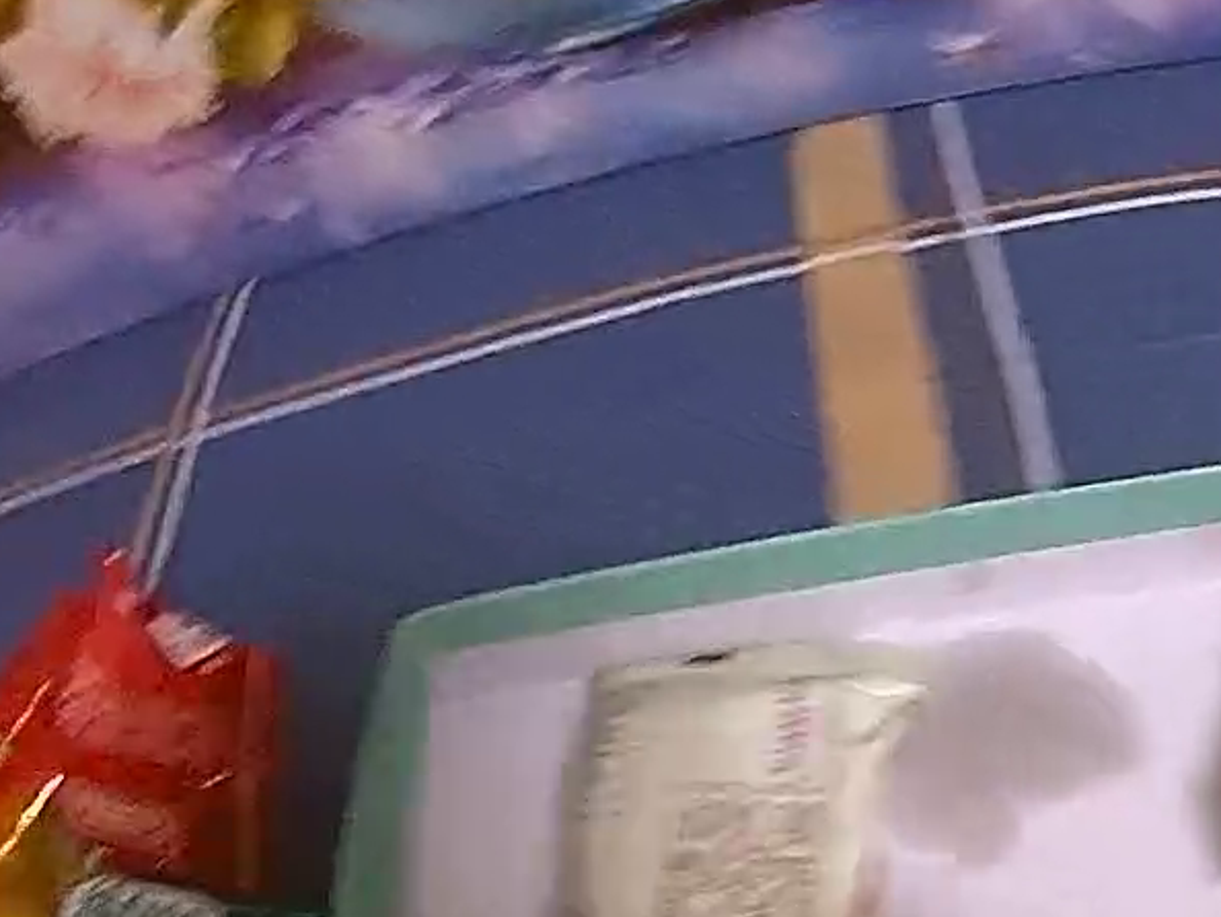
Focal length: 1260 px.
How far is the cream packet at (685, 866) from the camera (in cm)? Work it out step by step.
Physical size ≈ 5.7 cm
Edge pixels: (564, 850), (874, 892)
Size in the image = sqrt((874 - 564)^2 + (892 - 850)^2) = 313 px
Distance = focal length * physical size / size in the image = 1260 * 5.7 / 313 = 22.9 cm
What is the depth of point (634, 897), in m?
0.218
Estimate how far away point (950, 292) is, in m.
0.306
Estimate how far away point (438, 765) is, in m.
0.257
